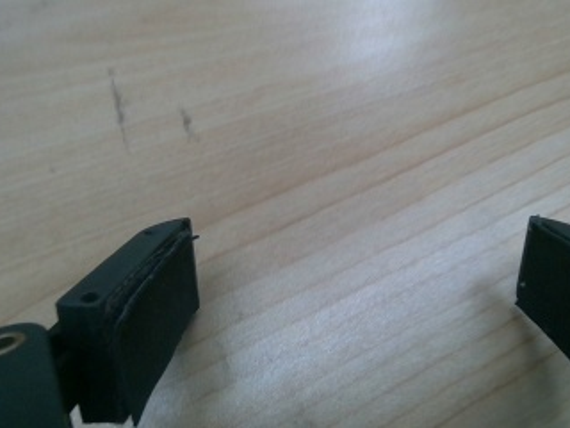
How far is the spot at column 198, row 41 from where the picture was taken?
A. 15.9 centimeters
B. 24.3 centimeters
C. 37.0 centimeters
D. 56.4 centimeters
A. 15.9 centimeters
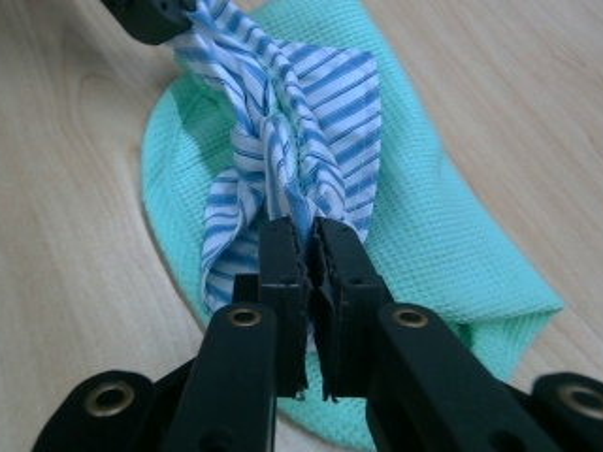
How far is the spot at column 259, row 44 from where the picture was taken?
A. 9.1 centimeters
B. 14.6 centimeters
B. 14.6 centimeters
